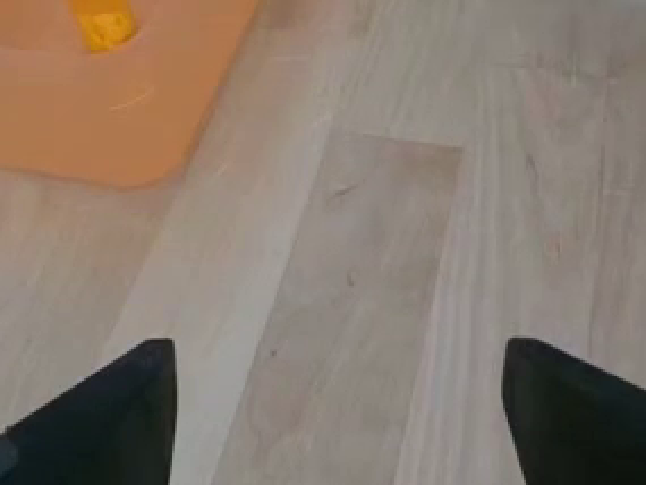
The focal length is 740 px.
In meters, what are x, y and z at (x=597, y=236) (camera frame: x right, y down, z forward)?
(0.087, -0.002, 0.238)

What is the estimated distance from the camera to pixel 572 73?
28.1 cm

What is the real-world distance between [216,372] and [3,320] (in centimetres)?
7.4

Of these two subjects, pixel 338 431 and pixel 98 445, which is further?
pixel 338 431

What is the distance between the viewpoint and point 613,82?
0.276 m

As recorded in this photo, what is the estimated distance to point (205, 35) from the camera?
0.841 ft

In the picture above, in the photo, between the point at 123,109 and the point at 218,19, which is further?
the point at 218,19

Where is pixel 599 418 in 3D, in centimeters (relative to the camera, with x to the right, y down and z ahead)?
(3.0, 1.9, 8.2)

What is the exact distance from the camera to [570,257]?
23.4 cm

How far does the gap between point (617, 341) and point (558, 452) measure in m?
0.137

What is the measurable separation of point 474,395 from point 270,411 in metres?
0.058

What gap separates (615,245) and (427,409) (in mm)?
82

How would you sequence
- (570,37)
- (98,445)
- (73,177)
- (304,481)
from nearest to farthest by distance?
1. (98,445)
2. (304,481)
3. (73,177)
4. (570,37)

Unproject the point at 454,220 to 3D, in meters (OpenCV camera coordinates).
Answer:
(0.043, -0.007, 0.244)

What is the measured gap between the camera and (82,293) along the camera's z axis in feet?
0.768

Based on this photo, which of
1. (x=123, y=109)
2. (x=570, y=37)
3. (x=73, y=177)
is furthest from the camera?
(x=570, y=37)

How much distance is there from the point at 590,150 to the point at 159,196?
150mm

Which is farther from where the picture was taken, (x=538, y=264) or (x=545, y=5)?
(x=545, y=5)

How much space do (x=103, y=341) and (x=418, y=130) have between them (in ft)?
0.433

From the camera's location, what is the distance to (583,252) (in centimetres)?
23.4

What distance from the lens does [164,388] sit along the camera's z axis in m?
0.095

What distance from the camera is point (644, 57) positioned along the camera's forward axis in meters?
0.283

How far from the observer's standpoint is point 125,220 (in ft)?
0.823
